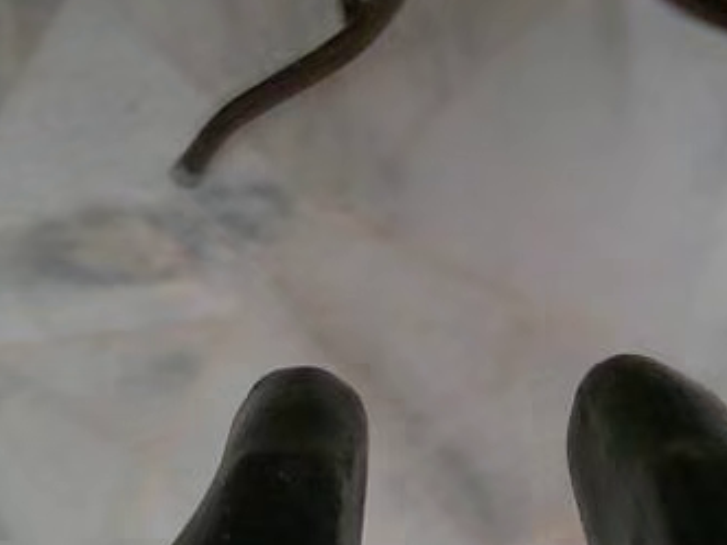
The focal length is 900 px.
the dark table legs located at (x=364, y=16)/point (x=163, y=152) closer to camera ... The dark table legs located at (x=364, y=16)
d(point (x=20, y=296), the dark table legs located at (x=364, y=16)) ... 413mm
measured depth of point (x=434, y=414) ... 678mm
point (x=585, y=349) depth value ... 666mm
point (x=20, y=296) distance from lens ... 832mm
camera range to point (x=93, y=211) ... 834mm
